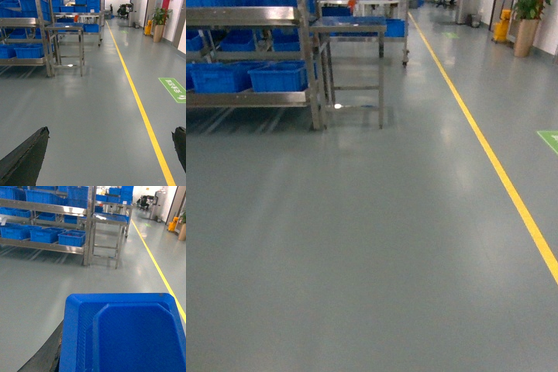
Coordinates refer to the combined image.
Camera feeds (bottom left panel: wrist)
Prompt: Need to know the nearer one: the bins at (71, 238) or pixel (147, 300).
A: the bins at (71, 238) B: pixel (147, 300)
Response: B

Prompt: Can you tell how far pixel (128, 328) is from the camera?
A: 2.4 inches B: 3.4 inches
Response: A

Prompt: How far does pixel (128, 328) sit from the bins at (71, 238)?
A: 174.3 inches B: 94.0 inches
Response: B

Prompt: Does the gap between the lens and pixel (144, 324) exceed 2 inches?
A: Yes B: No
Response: A

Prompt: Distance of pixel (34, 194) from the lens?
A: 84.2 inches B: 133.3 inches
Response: A

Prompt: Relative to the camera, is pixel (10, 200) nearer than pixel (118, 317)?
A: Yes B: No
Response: B

